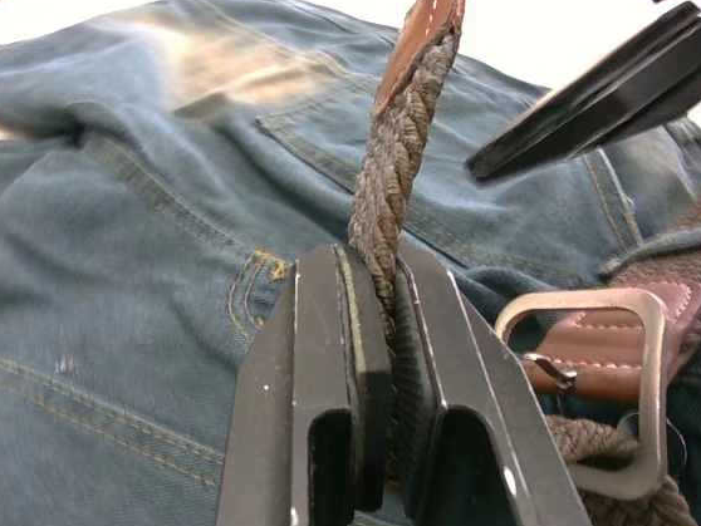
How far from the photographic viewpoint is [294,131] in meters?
0.285

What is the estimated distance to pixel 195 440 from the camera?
0.168 meters

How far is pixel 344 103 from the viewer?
31.5cm

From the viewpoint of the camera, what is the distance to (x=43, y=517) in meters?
0.150

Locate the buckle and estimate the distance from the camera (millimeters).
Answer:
(598,378), 111 millimeters

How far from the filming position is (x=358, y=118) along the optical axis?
30.3cm

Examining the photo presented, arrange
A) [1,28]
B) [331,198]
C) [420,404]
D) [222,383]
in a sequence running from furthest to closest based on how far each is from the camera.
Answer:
[1,28] → [331,198] → [222,383] → [420,404]

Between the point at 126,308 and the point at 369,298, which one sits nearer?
the point at 369,298

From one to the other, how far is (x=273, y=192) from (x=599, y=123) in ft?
0.523

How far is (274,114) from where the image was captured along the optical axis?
29.6cm

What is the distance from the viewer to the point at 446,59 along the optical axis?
3.46 inches

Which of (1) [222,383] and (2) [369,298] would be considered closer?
(2) [369,298]

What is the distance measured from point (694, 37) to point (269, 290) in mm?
161

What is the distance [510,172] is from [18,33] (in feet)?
1.375

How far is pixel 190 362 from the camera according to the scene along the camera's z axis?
0.614 feet

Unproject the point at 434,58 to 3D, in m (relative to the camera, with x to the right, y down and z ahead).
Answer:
(0.015, -0.037, 0.088)

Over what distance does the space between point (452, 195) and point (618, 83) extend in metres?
0.131

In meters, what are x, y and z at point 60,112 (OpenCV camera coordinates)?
(-0.166, -0.086, 0.272)
